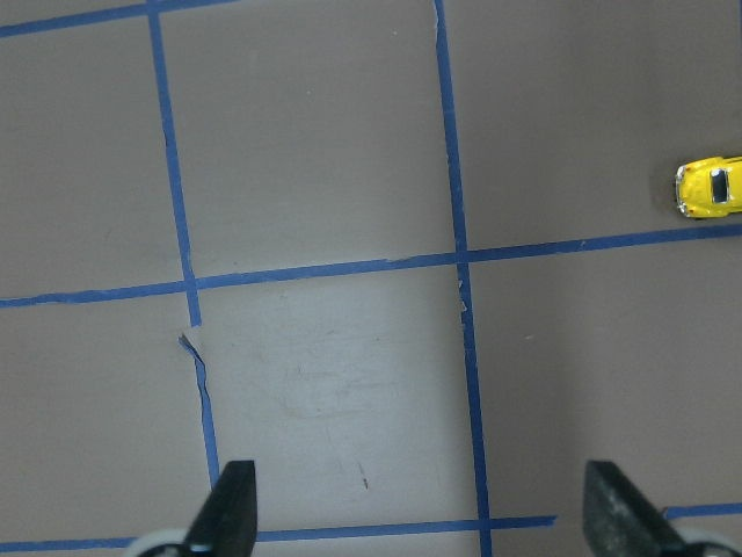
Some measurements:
(1) Is the yellow beetle car leftwards compared to the claw? (yes/no)
Solution: No
(2) How far forward is the yellow beetle car, measured from the fingertips along where the gripper points in cm? Round it.
Solution: 28 centimeters
